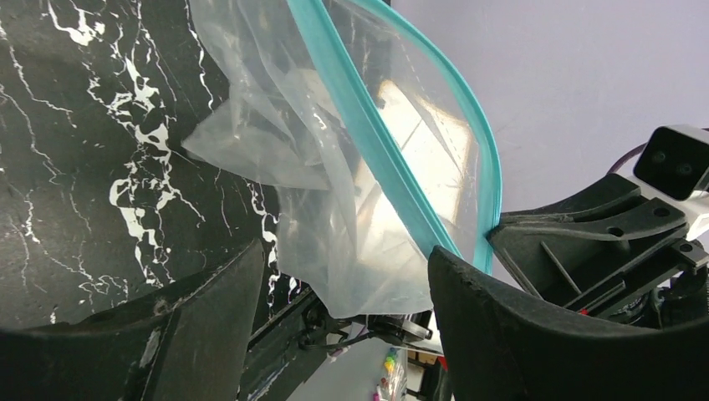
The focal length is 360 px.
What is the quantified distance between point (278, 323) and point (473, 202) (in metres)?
0.335

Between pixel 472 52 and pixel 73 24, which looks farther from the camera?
pixel 472 52

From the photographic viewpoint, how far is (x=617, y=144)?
57.1 cm

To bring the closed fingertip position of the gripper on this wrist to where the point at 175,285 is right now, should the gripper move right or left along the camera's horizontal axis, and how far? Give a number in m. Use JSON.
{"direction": "left", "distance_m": 0.045}

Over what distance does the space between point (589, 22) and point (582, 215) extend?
47.6 centimetres

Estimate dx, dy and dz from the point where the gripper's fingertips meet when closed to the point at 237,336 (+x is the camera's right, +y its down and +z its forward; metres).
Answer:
(-0.033, 0.023, -0.034)

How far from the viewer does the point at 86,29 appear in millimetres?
237

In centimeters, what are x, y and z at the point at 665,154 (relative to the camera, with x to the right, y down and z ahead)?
(22.1, -3.4, 24.7)

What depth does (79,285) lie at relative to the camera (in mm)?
251

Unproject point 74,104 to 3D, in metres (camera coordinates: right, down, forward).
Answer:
(-0.181, -0.066, 0.236)

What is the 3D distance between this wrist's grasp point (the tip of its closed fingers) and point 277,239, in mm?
280

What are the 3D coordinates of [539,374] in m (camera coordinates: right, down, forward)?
(0.032, 0.028, 0.059)

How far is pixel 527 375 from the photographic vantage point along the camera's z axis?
6.2 centimetres

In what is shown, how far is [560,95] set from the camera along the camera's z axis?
0.591 meters

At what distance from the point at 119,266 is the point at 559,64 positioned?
660 mm

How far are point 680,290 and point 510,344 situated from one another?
285mm

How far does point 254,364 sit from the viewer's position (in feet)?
1.410

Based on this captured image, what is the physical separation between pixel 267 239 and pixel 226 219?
0.227ft

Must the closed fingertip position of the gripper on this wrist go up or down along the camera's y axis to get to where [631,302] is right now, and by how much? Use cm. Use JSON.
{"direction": "down", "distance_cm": 4.5}

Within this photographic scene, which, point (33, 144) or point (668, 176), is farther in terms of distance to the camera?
point (668, 176)

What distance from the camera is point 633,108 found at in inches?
21.63

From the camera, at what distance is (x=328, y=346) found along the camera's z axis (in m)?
0.552

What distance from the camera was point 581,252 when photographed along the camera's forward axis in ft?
0.741

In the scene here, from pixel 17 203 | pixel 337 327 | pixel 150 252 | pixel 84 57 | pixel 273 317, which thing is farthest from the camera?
pixel 337 327

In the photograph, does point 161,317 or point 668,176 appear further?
point 668,176

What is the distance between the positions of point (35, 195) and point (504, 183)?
26.15 inches

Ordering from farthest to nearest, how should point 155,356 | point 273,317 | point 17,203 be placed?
point 273,317, point 17,203, point 155,356
